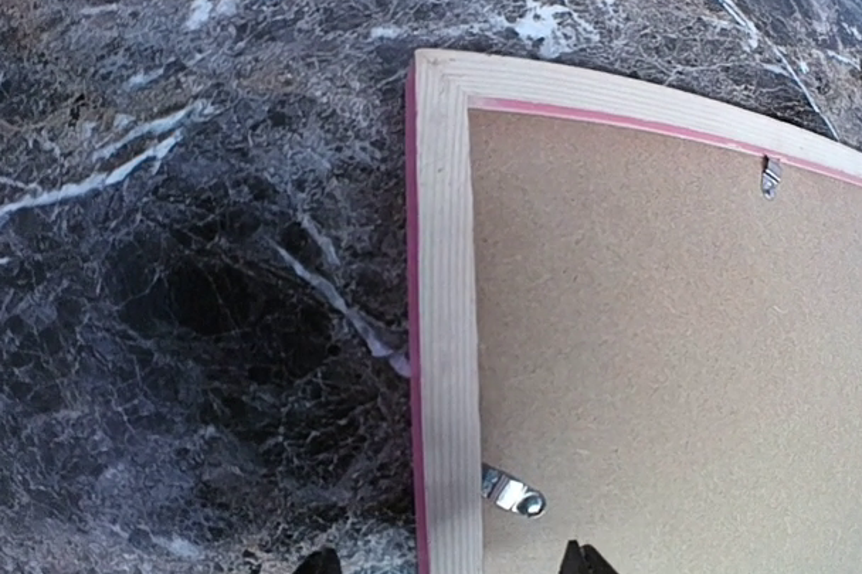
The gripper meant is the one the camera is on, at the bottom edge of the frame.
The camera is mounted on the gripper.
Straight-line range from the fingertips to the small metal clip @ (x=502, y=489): 3.4 cm.
